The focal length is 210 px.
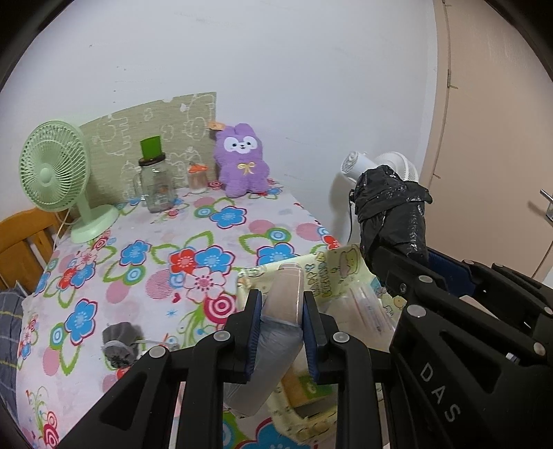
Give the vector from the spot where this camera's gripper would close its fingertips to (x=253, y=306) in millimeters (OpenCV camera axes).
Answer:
(-12, -3, -29)

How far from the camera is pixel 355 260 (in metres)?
0.245

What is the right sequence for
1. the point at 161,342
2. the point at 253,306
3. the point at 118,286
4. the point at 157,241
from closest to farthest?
the point at 253,306 → the point at 161,342 → the point at 118,286 → the point at 157,241

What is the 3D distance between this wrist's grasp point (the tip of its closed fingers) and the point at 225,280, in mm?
207

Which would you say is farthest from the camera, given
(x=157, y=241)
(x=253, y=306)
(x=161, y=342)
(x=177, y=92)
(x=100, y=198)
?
(x=100, y=198)

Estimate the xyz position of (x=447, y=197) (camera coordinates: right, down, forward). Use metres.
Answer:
(0.876, -0.230, 0.831)

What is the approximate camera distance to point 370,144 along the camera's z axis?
789 millimetres

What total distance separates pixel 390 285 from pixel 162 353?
0.363ft

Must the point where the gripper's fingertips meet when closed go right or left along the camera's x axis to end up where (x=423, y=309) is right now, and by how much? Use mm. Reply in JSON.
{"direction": "right", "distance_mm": 52}

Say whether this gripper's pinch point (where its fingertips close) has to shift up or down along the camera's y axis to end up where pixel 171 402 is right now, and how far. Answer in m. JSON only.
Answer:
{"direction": "down", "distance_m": 0.023}

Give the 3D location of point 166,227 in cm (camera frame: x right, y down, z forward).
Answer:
(-25.1, -3.1, 42.8)

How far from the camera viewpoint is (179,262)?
34.7 centimetres

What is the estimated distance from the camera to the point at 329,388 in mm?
158

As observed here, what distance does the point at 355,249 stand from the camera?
237 mm

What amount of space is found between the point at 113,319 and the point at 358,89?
3.195ft

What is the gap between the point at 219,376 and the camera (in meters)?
0.060

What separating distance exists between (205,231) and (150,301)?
189 millimetres

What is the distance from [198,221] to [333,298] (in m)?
0.333

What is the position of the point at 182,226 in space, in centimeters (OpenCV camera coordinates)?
(-21.2, -3.3, 43.5)

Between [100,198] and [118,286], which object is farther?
[100,198]

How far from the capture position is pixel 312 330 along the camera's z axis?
3.27 inches

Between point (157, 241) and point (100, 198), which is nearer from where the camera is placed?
point (157, 241)

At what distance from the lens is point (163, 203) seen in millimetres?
473

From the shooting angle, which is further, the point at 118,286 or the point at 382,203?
the point at 118,286

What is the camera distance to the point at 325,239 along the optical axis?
0.411m

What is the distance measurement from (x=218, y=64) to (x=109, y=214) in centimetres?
51.7

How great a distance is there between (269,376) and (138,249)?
394 mm
